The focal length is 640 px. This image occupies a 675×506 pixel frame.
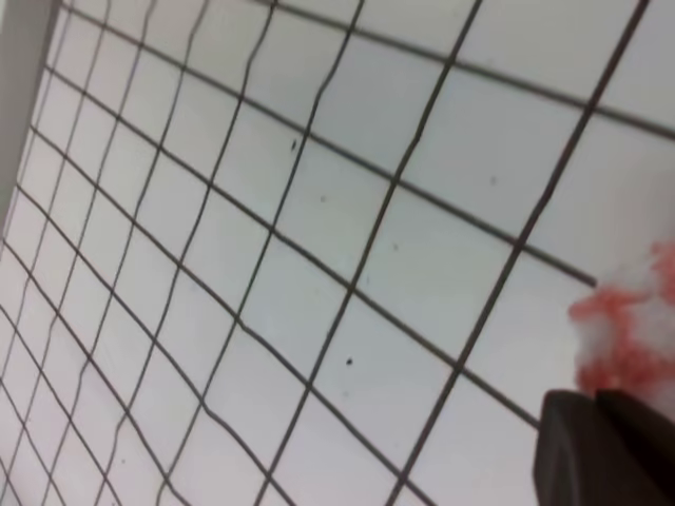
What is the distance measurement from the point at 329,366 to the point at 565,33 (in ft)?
0.402

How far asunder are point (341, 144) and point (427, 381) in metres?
0.085

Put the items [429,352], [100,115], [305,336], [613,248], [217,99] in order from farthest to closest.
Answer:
[100,115] → [217,99] → [305,336] → [429,352] → [613,248]

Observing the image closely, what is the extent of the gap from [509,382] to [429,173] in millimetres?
66

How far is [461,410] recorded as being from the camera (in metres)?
0.183

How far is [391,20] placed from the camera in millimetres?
210

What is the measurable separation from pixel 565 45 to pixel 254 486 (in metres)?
0.178

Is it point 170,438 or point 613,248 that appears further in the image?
point 170,438

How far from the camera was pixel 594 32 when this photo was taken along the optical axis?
0.165 m

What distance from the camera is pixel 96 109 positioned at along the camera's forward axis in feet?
1.121

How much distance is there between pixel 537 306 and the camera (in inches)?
6.69

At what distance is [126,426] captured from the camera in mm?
301

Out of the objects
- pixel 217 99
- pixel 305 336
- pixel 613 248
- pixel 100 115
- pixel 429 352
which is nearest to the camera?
pixel 613 248

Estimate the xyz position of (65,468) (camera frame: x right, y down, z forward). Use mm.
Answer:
(-135, 102, 336)

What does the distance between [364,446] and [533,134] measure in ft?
0.351

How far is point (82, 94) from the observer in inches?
13.89

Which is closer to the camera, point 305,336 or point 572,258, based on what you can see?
point 572,258

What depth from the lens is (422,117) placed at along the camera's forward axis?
19.8 centimetres

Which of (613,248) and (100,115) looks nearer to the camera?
(613,248)

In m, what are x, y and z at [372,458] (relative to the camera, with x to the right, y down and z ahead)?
(0.015, 0.059, 0.203)

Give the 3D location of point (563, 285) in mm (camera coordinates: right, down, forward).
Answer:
(61, 3, 166)

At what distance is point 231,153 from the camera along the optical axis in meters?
0.262

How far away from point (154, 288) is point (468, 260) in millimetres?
161
